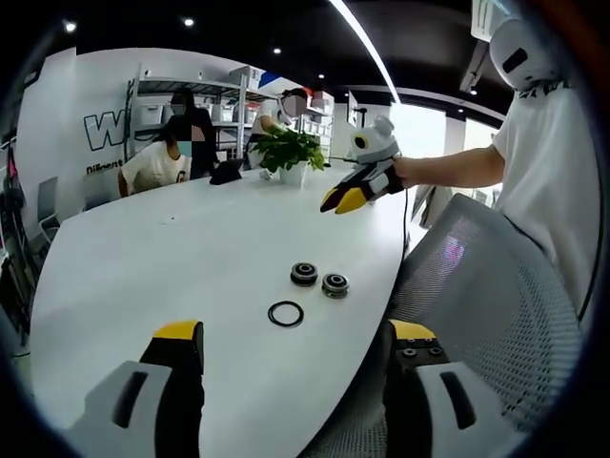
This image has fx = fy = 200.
Q: Given 60 cm, is the spot at pixel (461, 212) nearer the camera than that?
(A) Yes
(B) No
A: A
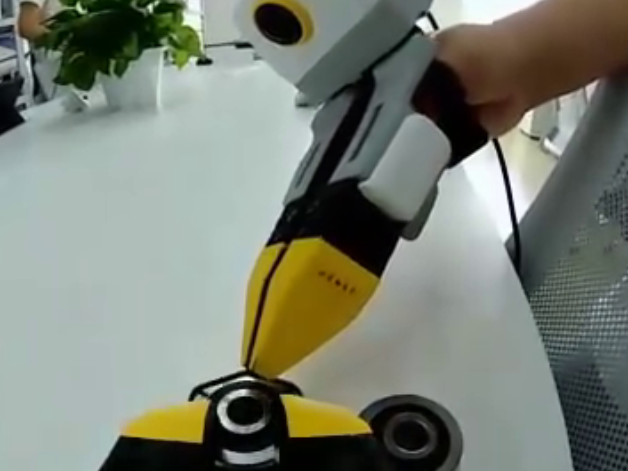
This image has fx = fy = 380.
Q: Given 700 cm, is the spot at pixel (477, 18) nearer the camera than that?
(A) No
(B) Yes
A: B
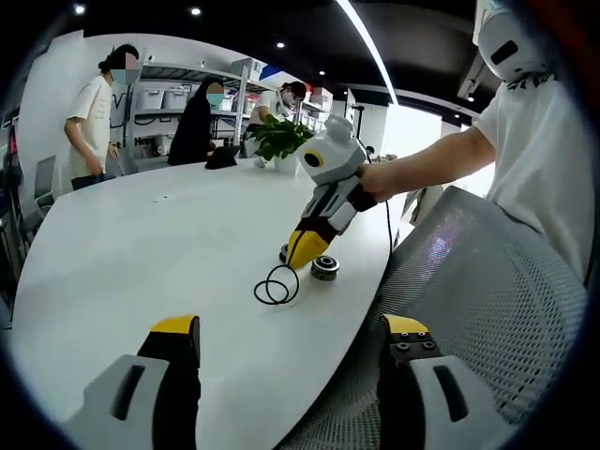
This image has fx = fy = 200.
Q: Given 20 cm, is the spot at pixel (307, 208) nearer the camera than that?
(A) Yes
(B) No
A: B
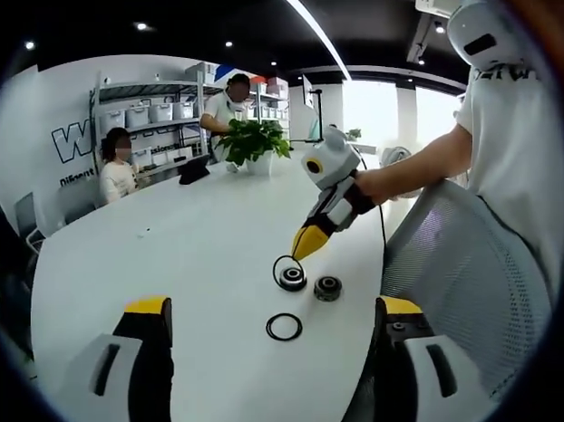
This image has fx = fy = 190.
Q: Given 700 cm, is the spot at pixel (426, 108) nearer the camera than that?
(A) No
(B) Yes
A: B
